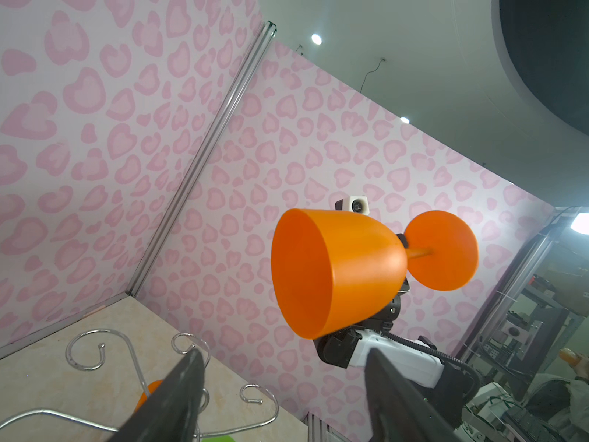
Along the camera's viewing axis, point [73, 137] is 16.3 inches out.
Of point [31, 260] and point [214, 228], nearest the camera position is point [31, 260].
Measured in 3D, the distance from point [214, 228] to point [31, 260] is 17.9 inches.
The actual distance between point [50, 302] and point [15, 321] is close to 2.6 inches.
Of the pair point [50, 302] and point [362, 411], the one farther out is point [362, 411].
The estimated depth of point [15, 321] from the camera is 19.0 inches.
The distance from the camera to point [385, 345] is 16.6 inches.
